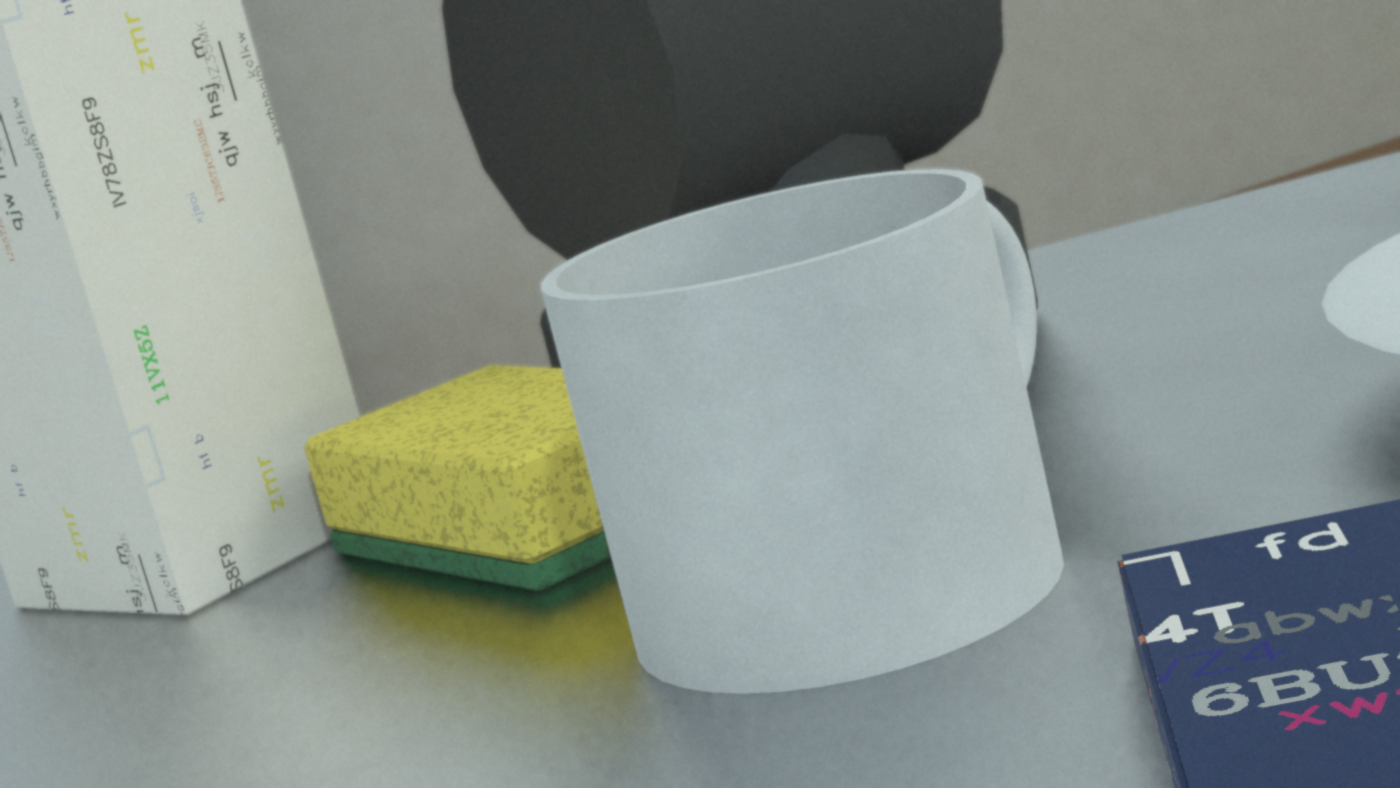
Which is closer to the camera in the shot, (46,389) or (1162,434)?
(1162,434)

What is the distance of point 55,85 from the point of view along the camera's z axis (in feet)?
1.757

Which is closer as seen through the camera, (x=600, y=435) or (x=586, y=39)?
(x=600, y=435)

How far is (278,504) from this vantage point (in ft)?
1.910

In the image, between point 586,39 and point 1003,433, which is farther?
point 586,39

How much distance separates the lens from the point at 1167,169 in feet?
12.517

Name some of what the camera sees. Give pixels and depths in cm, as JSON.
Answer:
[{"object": "mug", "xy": [812, 429], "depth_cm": 40.4}]

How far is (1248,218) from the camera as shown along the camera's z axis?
70.0 cm

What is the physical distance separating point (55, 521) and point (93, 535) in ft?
0.048

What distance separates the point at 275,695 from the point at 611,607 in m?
0.073

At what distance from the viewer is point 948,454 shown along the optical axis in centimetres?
41.3

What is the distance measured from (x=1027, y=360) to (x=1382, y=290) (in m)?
0.090

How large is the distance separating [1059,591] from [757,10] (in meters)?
0.203

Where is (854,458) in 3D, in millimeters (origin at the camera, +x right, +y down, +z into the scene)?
(27, 11, 406)

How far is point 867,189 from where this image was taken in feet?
1.541

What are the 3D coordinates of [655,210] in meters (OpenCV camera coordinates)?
(-0.011, -0.047, 0.587)

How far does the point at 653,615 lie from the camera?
17.02 inches

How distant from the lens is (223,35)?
1.882ft
